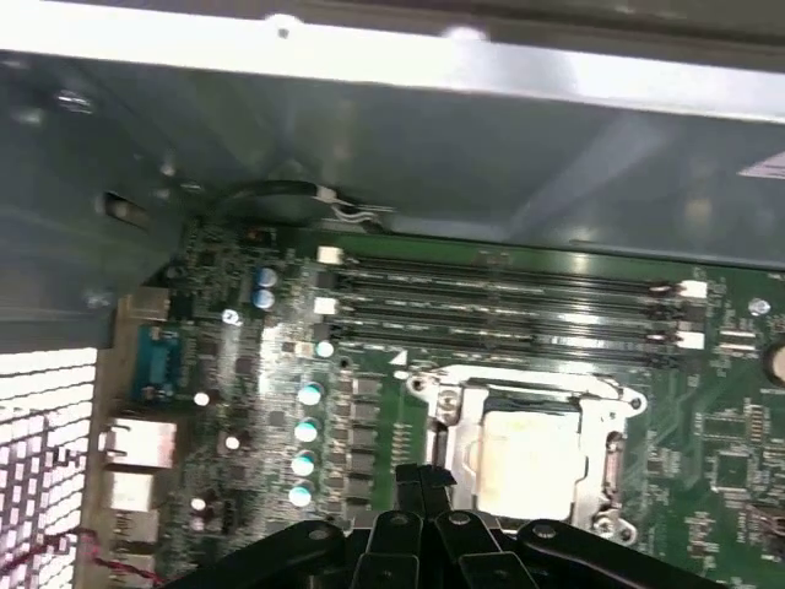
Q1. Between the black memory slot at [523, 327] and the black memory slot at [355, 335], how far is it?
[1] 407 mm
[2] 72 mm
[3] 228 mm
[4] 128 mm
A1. [2]

